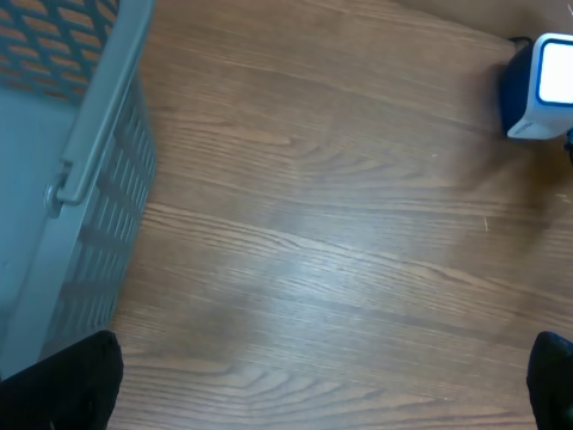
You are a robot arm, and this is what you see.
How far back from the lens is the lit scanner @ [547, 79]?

Around 48.5 centimetres.

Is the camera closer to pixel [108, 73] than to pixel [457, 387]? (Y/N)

Y

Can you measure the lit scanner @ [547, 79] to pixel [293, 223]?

Estimated: 39.0 centimetres.

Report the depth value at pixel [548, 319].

49.9 centimetres, roughly.

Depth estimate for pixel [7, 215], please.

44.9 centimetres or so.

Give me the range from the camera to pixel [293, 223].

It's roughly 48.8 centimetres from the lens.

